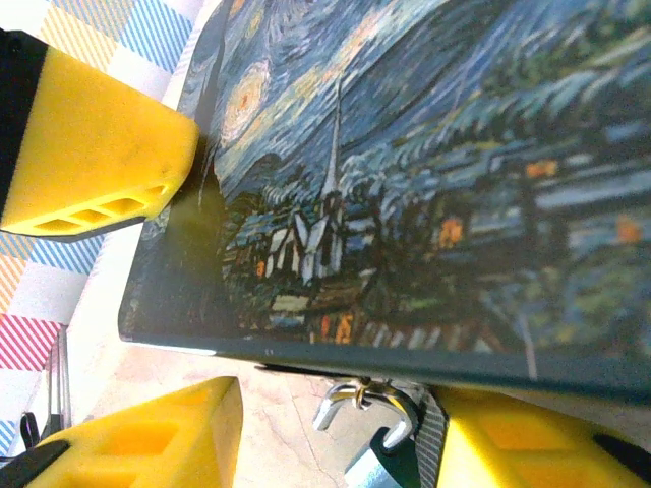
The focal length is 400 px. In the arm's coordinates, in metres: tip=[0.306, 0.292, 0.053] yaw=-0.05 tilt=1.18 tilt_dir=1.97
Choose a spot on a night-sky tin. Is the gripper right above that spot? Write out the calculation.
Night-sky tin: pixel (427, 173)
Where the gripper would land: (327, 396)
Gap right in the image ≈ 0.053 m
Gap up in the image ≈ 0.014 m
Image right, in the arm's axes = (cos(yaw), sin(yaw)) = (cos(-0.05), sin(-0.05)) = (0.999, -0.050)
Image up, in the arm's axes = (-sin(yaw), cos(yaw)) = (0.050, 0.999)
Move = gap right × image right + gap up × image up = 0.053 × (0.999, -0.050) + 0.014 × (0.050, 0.999) = (0.054, 0.011) m
New position = tip + move = (0.306, 0.292) + (0.054, 0.011) = (0.360, 0.303) m
Distance to move = √(0.054² + 0.011²) = 0.055 m
Lined up (within 0.02 m)? 0.055 ≥ 0.02, so no
